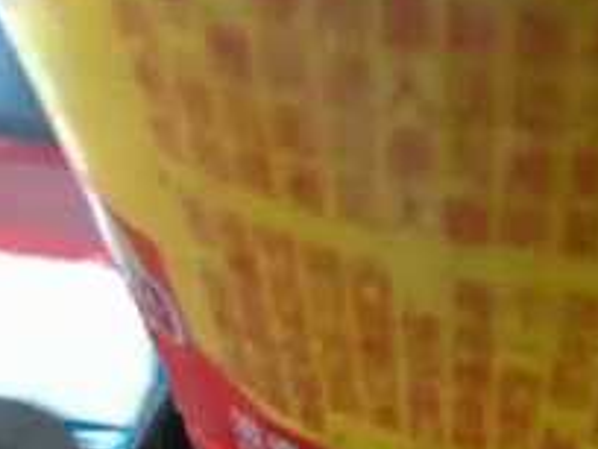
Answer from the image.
- viewer distance to the spot at [77, 227] (mm): 314
- range the spot at [36, 426] to the spot at [36, 218] (mm): 64
- measured depth of the spot at [36, 426] (mm): 303
- camera depth of the spot at [1, 189] (mm): 315
- the spot at [36, 218] camera depth (mm): 315
- dist the spot at [1, 189] to the spot at [77, 227] (mm): 26
